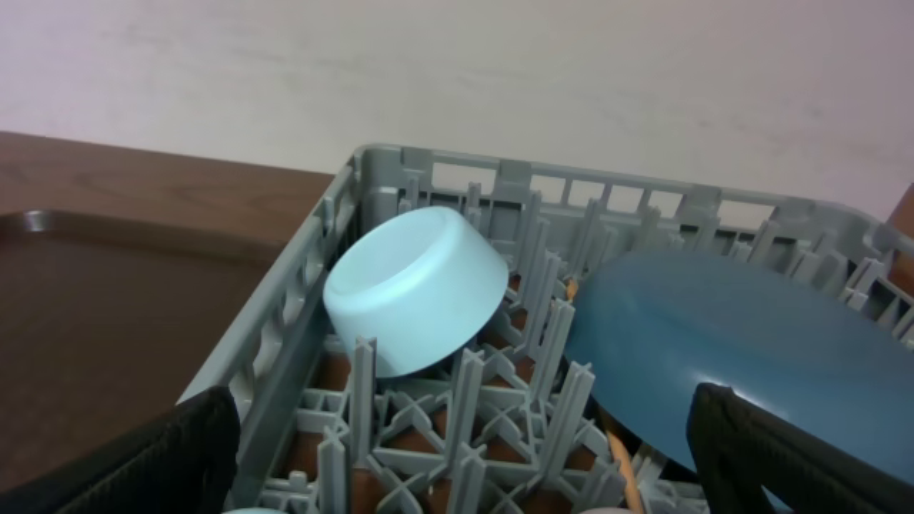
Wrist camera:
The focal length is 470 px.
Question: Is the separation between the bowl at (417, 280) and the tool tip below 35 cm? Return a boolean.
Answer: True

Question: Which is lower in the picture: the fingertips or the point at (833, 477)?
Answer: The point at (833, 477)

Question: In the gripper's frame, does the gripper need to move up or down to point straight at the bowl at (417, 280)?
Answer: Down

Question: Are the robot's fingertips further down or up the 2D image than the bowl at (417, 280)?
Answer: Down

